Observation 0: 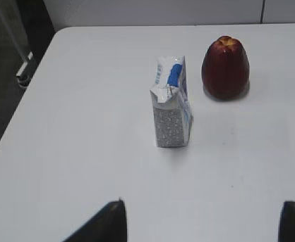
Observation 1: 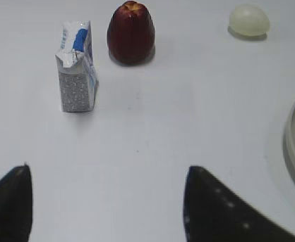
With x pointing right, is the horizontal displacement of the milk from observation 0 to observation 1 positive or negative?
negative
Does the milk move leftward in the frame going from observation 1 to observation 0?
no
